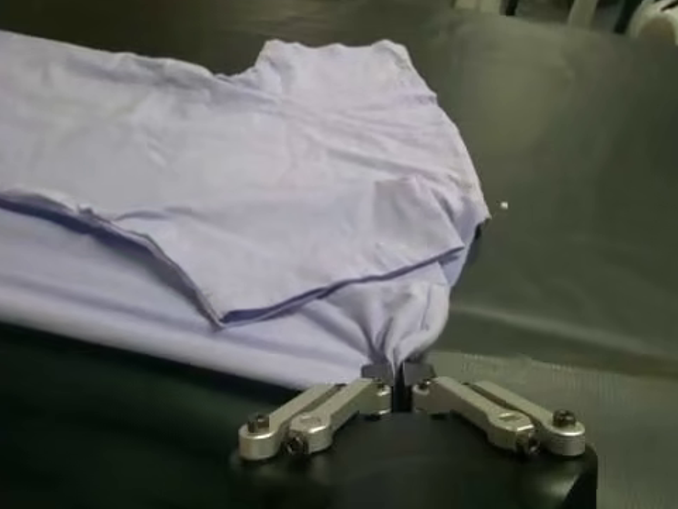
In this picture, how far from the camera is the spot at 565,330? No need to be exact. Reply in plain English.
Along the camera's viewing axis, the spot at 565,330 is 26 centimetres out.
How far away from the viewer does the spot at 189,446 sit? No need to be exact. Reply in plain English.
The camera is separated from the spot at 189,446 by 22 centimetres.
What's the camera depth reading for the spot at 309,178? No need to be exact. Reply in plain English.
The distance between the lens and the spot at 309,178 is 32 centimetres.
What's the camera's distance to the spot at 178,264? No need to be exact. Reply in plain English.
From the viewpoint of this photo, the spot at 178,264 is 27 centimetres away.
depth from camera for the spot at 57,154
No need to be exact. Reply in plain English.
The camera sees the spot at 57,154 at a depth of 34 centimetres.
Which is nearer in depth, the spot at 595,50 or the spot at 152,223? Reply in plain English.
In the depth comparison of the spot at 595,50 and the spot at 152,223, the closer one is the spot at 152,223.
